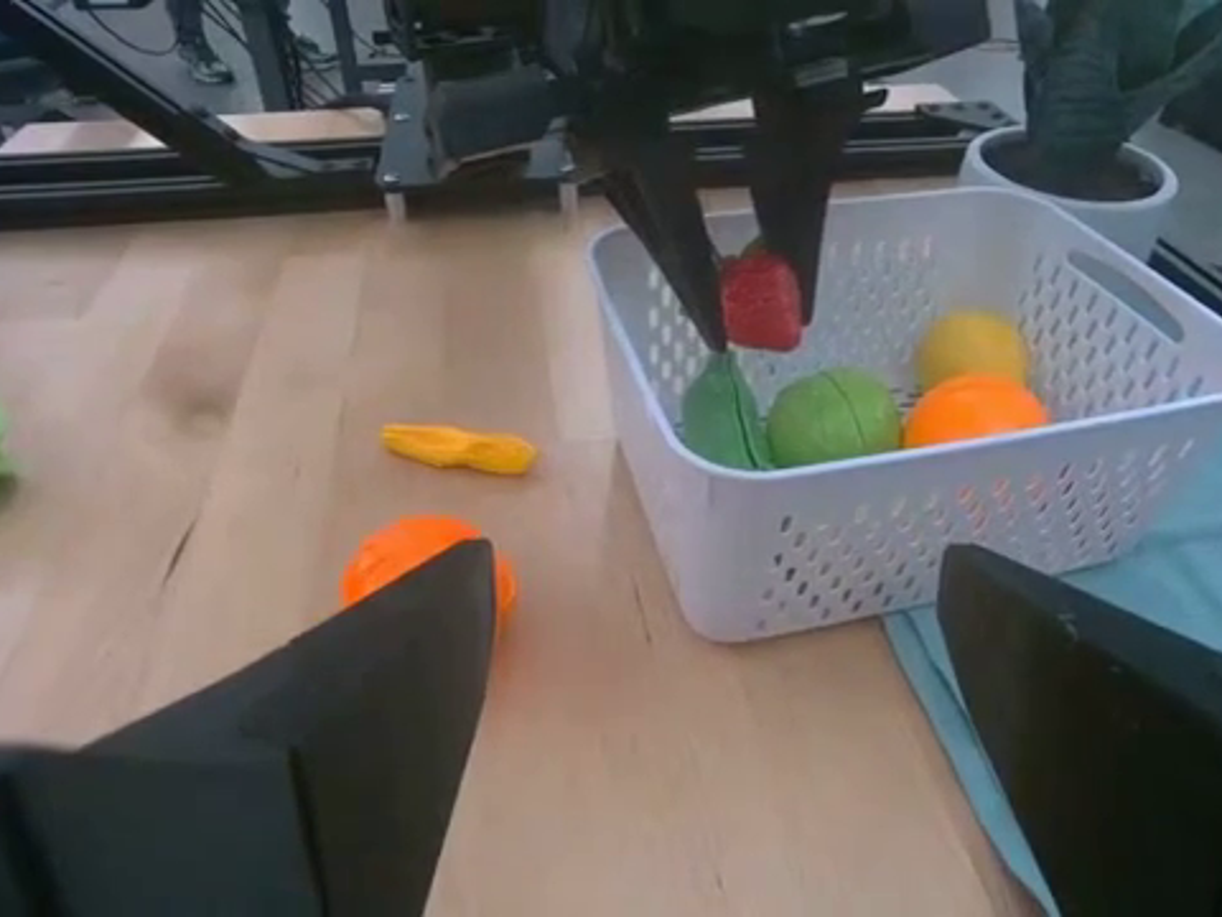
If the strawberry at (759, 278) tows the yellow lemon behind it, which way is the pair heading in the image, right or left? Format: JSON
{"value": "left"}

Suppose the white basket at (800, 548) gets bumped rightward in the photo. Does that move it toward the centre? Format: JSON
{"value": "no"}

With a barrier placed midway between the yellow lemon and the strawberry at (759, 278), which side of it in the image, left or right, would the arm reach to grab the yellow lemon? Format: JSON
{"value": "right"}

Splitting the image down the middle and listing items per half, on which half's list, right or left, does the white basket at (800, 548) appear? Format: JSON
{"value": "right"}

